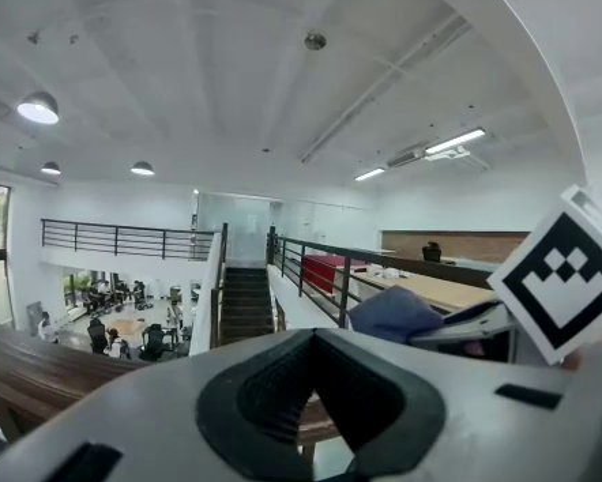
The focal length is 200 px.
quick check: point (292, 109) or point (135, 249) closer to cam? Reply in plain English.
In the comparison between point (292, 109) and point (135, 249), the closer to the camera is point (292, 109).
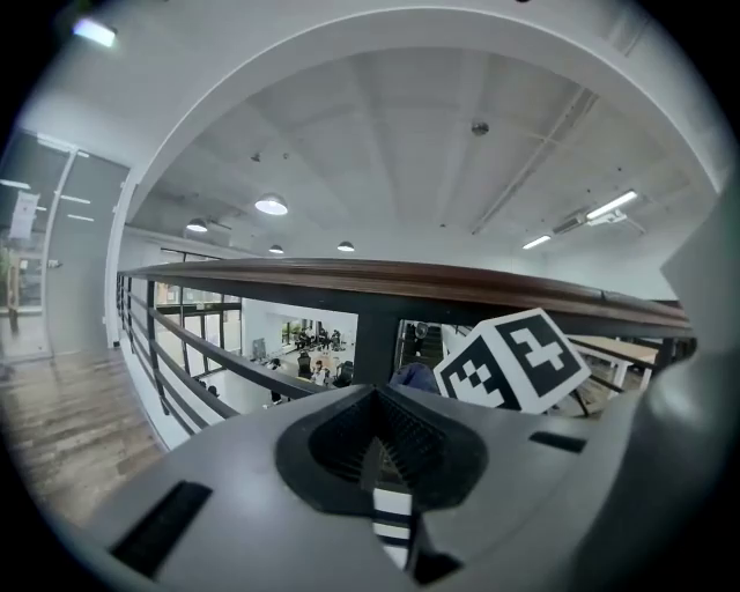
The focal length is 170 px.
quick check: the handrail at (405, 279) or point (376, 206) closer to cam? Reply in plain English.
In the comparison between the handrail at (405, 279) and point (376, 206), the closer to the camera is the handrail at (405, 279).
